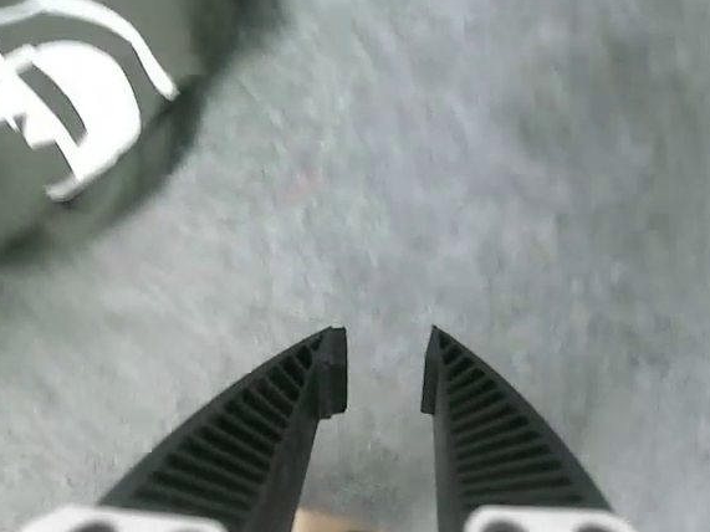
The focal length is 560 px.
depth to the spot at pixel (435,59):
0.222 m.
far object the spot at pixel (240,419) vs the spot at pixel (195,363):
The spot at pixel (195,363).
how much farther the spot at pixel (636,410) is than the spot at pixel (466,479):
0.170 m.
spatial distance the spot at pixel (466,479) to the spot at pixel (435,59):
0.178 m.
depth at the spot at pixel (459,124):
0.229 m.
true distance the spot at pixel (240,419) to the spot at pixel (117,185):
0.170 m.
